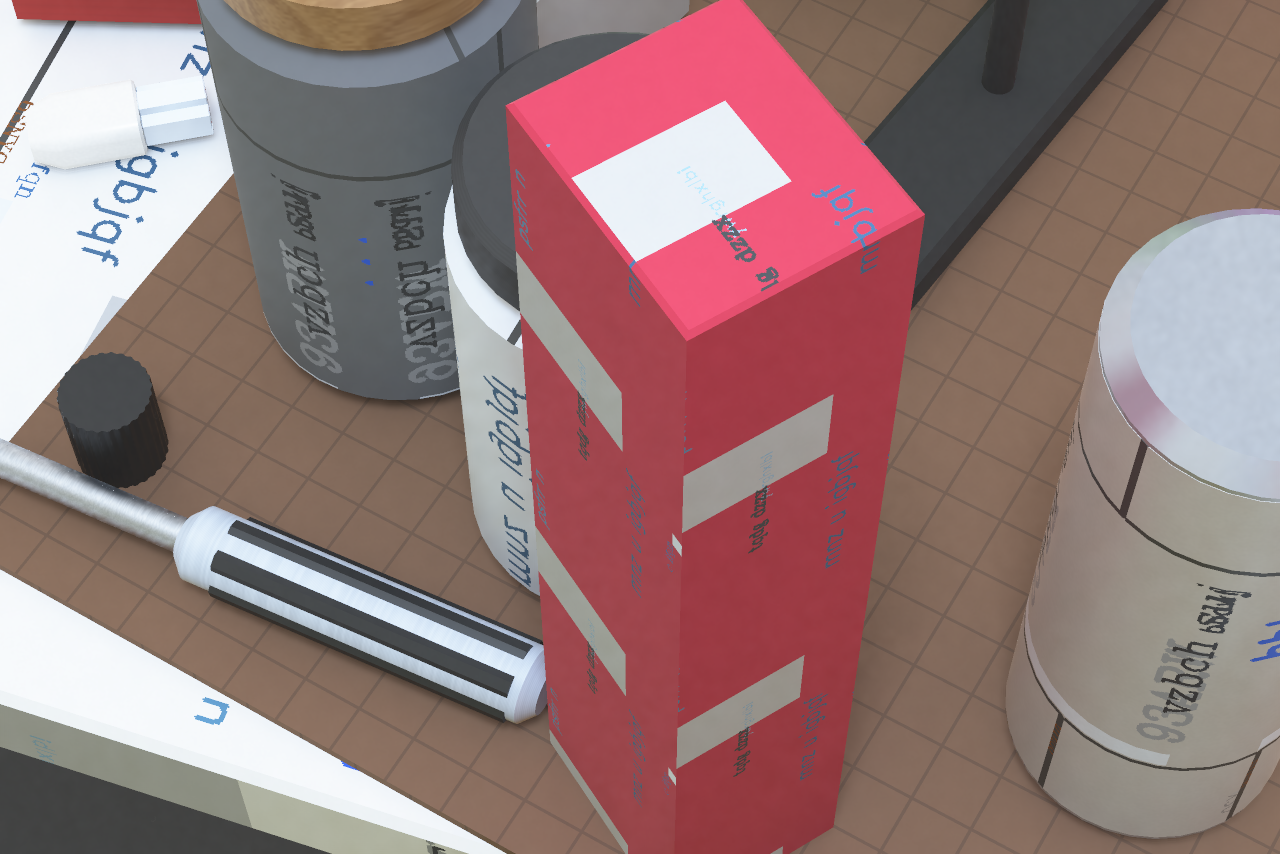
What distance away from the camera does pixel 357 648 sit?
51.6 cm

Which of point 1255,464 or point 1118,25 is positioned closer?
point 1255,464

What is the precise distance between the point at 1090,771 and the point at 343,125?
0.582 ft

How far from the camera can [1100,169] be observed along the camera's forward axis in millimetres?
589

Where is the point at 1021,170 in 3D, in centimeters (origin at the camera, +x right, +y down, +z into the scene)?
(8.3, -5.6, 58.2)

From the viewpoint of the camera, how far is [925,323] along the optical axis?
0.567 m

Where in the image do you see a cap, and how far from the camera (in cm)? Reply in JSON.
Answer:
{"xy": [113, 419], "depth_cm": 52.9}

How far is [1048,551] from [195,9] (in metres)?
0.251

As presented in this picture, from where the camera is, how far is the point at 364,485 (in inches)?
21.53

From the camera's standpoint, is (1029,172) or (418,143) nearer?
(418,143)

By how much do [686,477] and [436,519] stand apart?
19.0 cm

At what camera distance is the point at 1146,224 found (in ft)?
1.906

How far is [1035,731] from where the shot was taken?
496mm

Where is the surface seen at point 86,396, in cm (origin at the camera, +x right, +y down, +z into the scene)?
(-11.0, -0.6, 53.2)

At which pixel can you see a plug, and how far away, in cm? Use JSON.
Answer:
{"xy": [115, 121], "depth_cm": 58.5}

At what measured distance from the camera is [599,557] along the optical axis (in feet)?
1.369

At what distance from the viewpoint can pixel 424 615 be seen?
1.682 feet

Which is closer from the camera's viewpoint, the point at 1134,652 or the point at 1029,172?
the point at 1134,652

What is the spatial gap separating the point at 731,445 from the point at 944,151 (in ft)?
0.760
